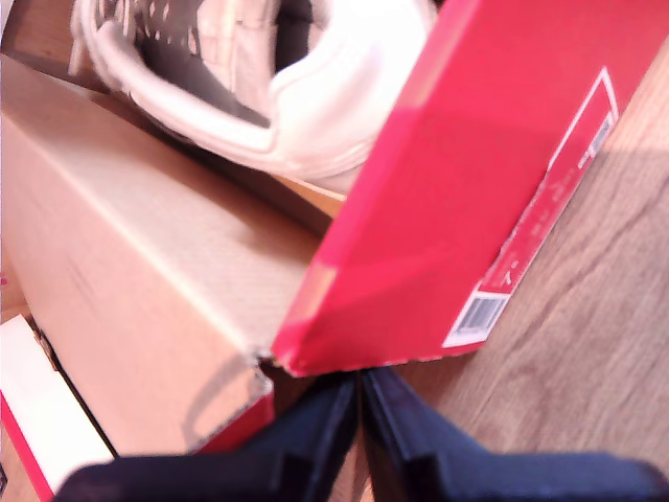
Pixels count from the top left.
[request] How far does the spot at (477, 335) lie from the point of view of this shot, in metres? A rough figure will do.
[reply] 0.16 metres.
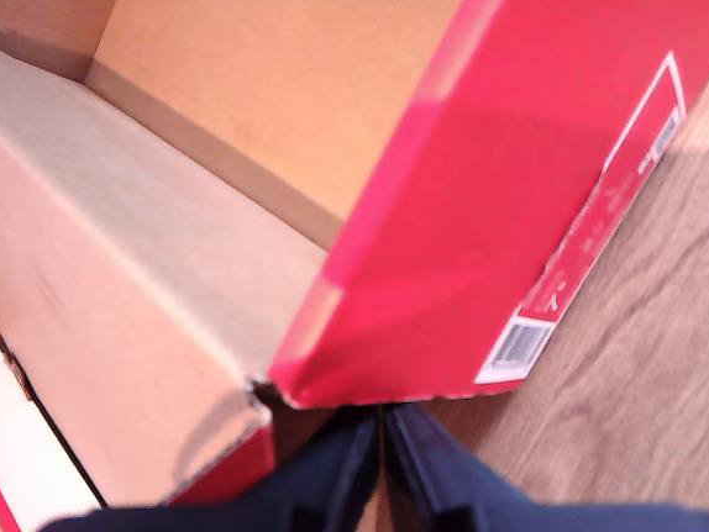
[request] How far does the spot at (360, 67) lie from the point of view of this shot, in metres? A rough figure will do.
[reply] 0.23 metres.
